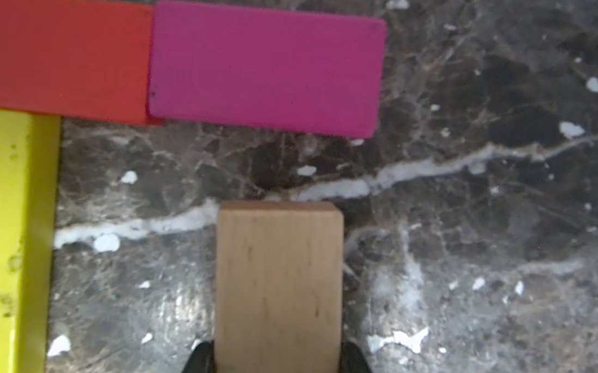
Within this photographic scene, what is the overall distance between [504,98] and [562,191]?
0.100 feet

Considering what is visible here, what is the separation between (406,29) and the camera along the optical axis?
10.6 cm

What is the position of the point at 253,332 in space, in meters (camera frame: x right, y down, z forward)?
(-0.011, 0.031, 0.087)

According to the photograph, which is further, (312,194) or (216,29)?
(312,194)

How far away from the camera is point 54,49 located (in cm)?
9.0

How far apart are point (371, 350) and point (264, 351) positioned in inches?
1.80

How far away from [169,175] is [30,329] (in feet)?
0.194

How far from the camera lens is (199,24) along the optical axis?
9.0 cm

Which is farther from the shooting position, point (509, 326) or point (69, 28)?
point (509, 326)

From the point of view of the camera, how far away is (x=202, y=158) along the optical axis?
0.111 m

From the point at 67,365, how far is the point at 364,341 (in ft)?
0.314

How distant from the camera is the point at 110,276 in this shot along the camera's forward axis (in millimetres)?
116

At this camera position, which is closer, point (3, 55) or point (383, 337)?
point (3, 55)

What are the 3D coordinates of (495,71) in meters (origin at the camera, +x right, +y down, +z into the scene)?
(0.056, -0.031, 0.108)

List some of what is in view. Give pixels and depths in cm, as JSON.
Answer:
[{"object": "pink bar", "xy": [265, 67], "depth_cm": 9.2}, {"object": "red bar", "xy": [42, 53], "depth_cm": 9.0}, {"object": "tan block", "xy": [279, 284], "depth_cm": 8.7}]

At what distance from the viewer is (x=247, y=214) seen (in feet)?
0.278

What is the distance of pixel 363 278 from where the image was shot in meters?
0.117

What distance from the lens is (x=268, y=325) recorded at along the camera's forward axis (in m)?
0.088
